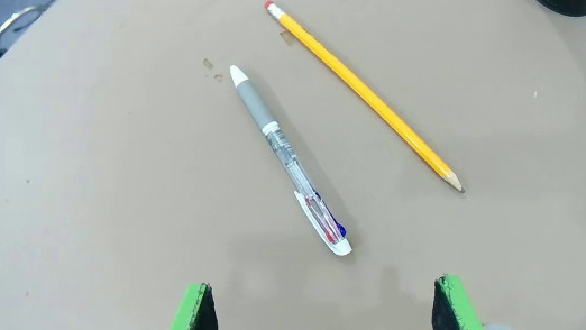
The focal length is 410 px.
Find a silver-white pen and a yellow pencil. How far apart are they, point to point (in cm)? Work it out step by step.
Silver-white pen: at (290, 161), depth ≈ 24.7 cm
Yellow pencil: at (362, 95), depth ≈ 24.6 cm
Gap in the image plane ≈ 6.0 cm
Depth gap = 24.7 − 24.6 = 0.1 cm
Straight-line distance = √(gap in the image plane² + depth gap²) = √(6.0² + 0.1²) = 6.0 cm
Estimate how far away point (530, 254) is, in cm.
22.3
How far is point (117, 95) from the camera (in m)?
0.279
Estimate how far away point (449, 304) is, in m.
0.118
